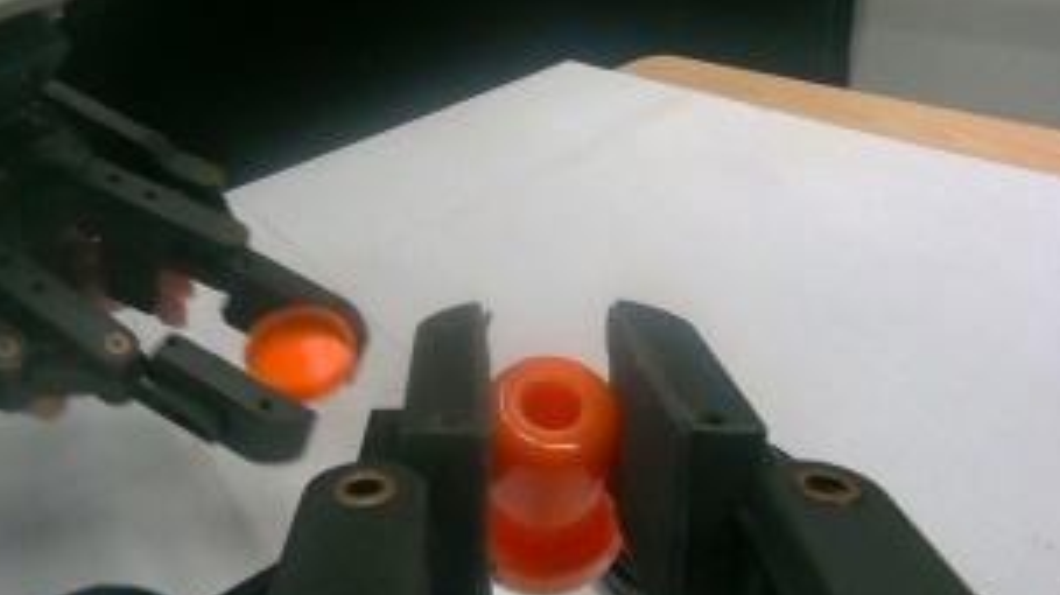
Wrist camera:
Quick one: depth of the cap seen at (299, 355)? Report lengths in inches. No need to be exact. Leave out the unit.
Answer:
7
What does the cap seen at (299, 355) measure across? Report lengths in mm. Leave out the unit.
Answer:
27
